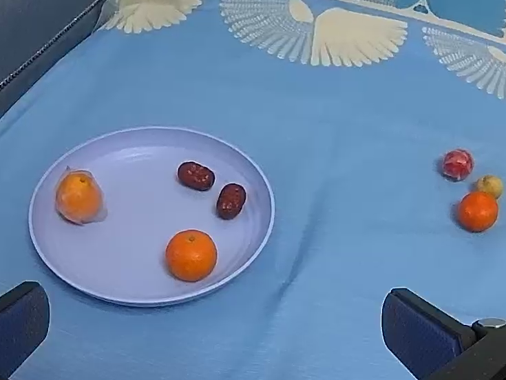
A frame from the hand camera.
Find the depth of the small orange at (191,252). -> 374 mm.
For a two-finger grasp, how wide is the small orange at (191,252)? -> 39 mm.
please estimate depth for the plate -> 399 mm.
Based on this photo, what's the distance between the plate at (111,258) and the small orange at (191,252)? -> 71 mm.
